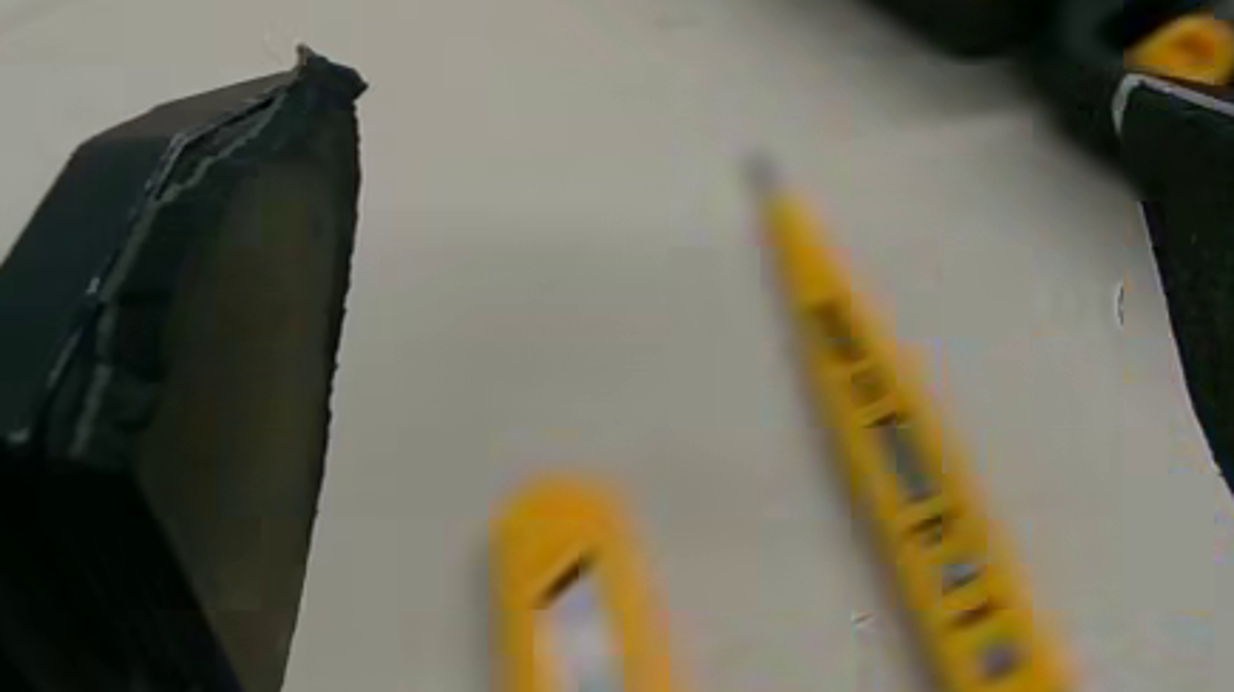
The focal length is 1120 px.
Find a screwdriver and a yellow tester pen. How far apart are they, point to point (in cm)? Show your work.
Screwdriver: pixel (1201, 46), depth ≈ 25.5 cm
Yellow tester pen: pixel (994, 656), depth ≈ 18.7 cm
Gap in the image plane ≈ 13.1 cm
Depth gap = 25.5 - 18.7 = 6.8 cm
Total distance = √(gap in the image plane² + depth gap²) = √(13.1² + 6.8²) = 14.8 cm
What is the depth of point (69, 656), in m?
0.06
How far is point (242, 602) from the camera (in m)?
0.07
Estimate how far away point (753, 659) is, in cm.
19.1
